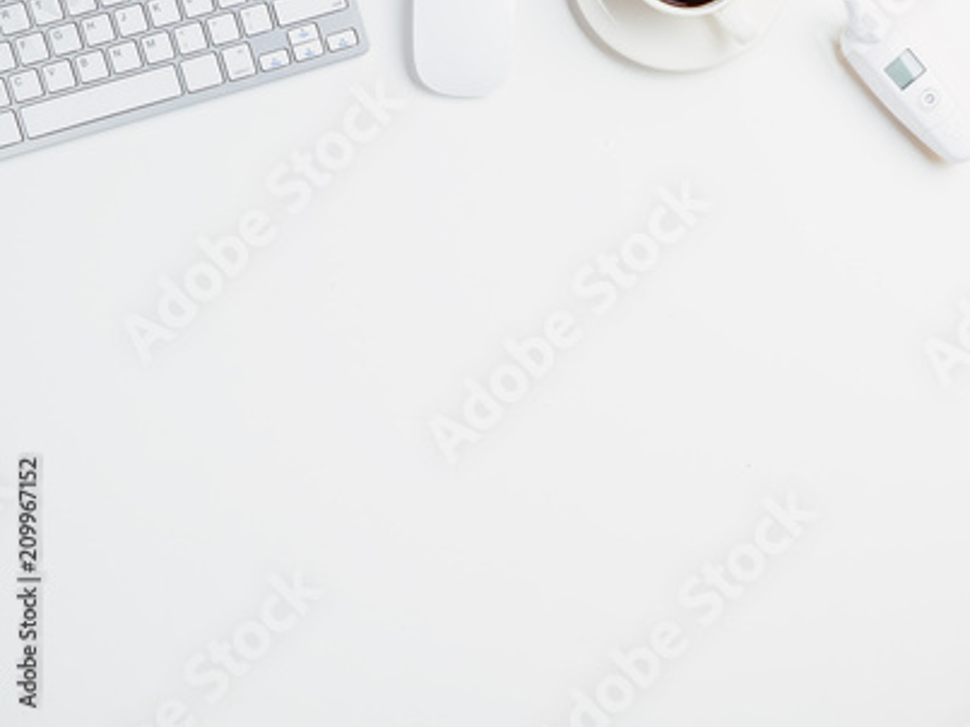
how long is the keyboard key near [102, 102] actually, not in the image
approx. 9.1 cm
Camera-to-digital thermometer near [906, 85] range?
approx. 96.4 cm
From the camera, how far is the keyboard key near [102, 102]?
approx. 96.7 cm
